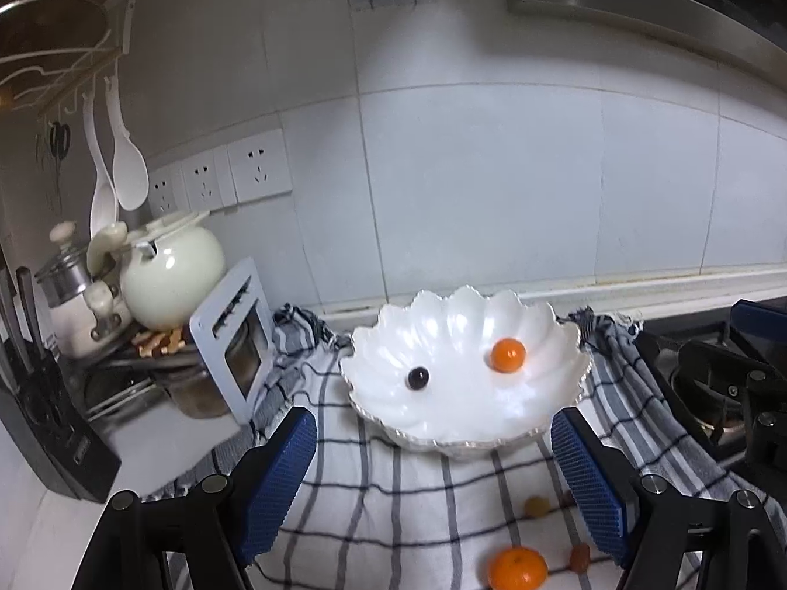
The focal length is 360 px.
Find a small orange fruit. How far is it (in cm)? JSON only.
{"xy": [508, 354], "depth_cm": 44.3}
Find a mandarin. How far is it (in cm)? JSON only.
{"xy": [517, 571], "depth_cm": 21.6}
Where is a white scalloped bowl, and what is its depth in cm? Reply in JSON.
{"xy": [531, 410], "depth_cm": 39.2}
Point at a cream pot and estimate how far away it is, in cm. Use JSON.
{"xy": [172, 275], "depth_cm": 34.1}
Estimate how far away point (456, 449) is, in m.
0.297
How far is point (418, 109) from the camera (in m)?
0.408
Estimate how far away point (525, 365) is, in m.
0.459
